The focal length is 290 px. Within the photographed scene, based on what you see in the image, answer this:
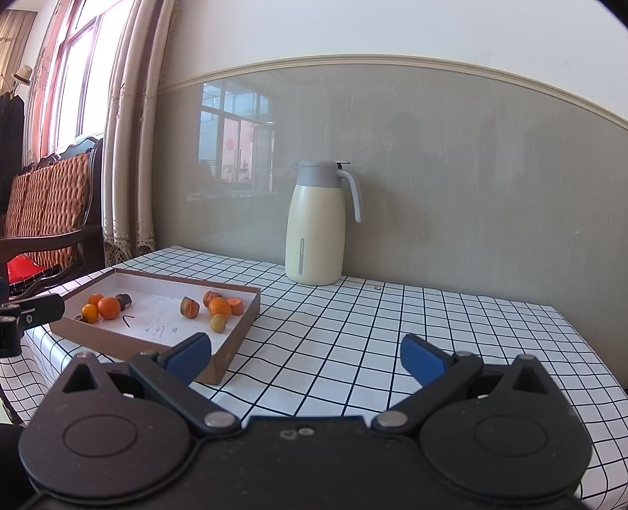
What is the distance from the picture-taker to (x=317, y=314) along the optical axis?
0.528 metres

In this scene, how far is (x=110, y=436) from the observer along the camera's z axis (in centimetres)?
4.2

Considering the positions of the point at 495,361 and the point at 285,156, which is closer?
the point at 495,361

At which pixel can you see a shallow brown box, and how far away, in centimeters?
[232,347], 36.8 centimeters

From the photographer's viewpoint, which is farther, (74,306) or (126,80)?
(126,80)

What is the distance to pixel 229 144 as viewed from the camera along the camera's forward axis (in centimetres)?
77.4

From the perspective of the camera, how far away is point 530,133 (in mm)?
502

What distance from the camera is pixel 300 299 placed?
1.920 feet

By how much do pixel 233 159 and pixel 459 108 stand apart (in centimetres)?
61.9

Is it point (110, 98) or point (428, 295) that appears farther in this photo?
point (110, 98)

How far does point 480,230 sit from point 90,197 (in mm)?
1243

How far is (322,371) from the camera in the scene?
369mm

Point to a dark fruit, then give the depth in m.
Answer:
[125, 300], 0.459 m

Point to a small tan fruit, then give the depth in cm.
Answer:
(218,324), 42.8 cm

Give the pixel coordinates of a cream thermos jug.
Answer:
(316, 224)

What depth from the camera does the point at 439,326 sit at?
1.619ft

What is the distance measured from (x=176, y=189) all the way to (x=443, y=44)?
2.976 ft

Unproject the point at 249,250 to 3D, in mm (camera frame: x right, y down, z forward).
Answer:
(-166, -49, 831)

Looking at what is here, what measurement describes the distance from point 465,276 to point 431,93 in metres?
0.456

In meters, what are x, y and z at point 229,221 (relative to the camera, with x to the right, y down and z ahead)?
(-0.229, -0.136, 0.830)

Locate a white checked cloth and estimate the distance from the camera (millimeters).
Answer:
(393, 334), 469 millimeters

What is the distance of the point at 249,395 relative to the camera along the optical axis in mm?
312
